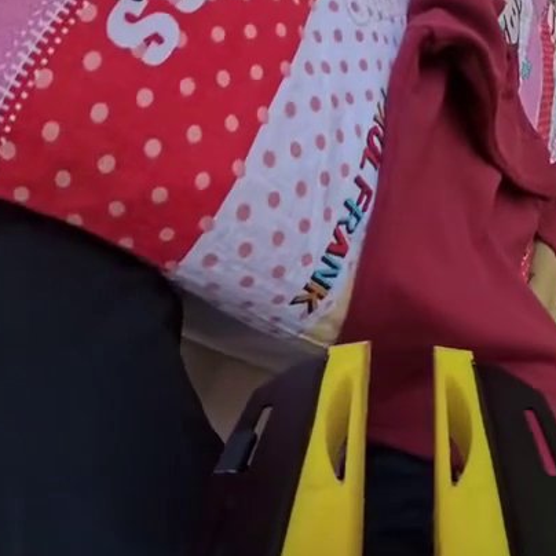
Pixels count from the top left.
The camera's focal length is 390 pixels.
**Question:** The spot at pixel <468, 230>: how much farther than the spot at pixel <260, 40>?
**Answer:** around 180 millimetres

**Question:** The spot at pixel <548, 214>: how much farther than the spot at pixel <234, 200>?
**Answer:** around 470 millimetres

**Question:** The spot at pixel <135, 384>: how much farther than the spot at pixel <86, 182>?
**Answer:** around 26 millimetres

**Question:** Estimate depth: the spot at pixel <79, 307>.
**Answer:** around 187 millimetres

